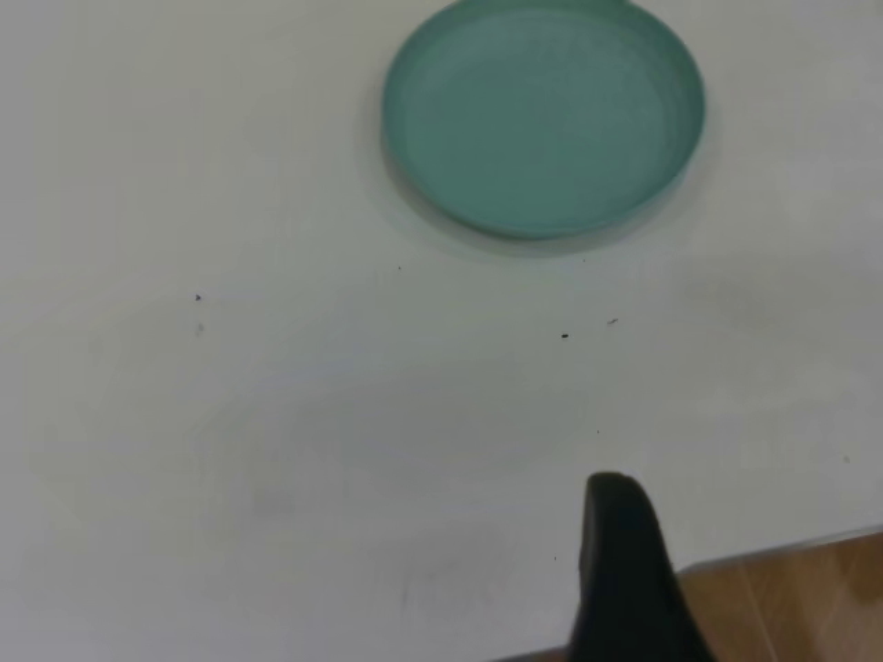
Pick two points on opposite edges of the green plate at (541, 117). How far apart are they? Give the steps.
Physical size ≈ 19.5 cm
Edges: (382, 119), (702, 119)
Size in pixels = 702 − 382 = 320 px
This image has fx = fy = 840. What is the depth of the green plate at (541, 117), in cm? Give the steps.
Depth = focal length × physical size / size in pixels = 840 × 19.5 / 320 = 51.2 cm
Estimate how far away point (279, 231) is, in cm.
50.8
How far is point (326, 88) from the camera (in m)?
0.554
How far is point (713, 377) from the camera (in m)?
0.457
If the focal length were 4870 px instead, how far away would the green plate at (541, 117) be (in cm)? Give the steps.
Depth = focal length × physical size / size in pixels = 4870 × 19.5 / 320 = 296.8 cm
